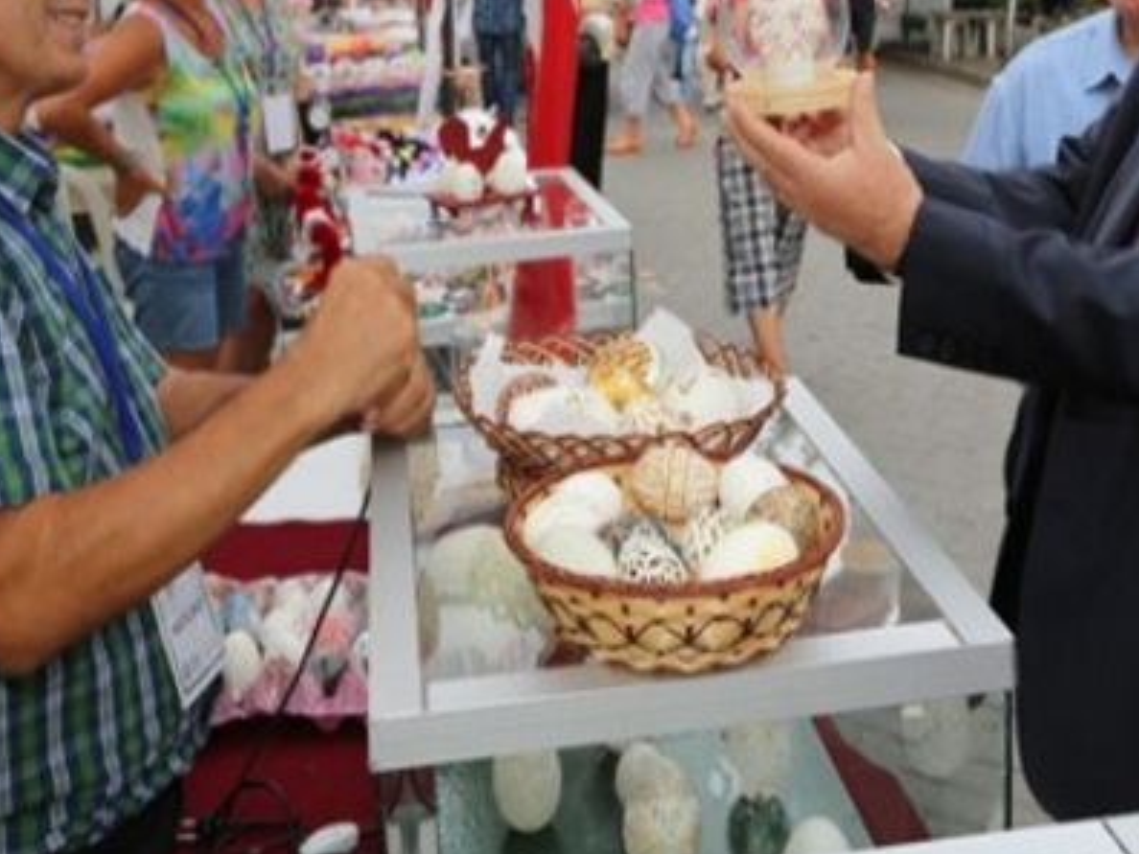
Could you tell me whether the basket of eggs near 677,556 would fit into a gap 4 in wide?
No.

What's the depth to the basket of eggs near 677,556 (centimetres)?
I'd say 130.7 cm.

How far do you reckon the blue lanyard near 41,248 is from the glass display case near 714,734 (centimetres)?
Best guess: 66.1 cm.

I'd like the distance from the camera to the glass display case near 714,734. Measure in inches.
Close to 56.6 in.

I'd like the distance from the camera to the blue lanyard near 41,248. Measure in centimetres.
Estimated at 163.0 cm.

